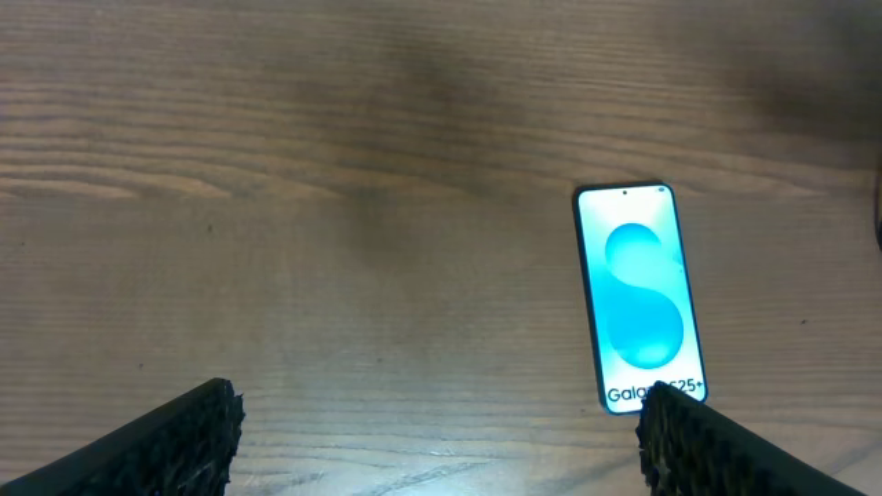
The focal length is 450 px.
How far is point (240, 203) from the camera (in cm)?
30.3
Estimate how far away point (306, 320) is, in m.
0.29
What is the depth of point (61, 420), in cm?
27.1
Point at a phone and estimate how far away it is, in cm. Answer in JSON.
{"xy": [636, 276], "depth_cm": 31.4}
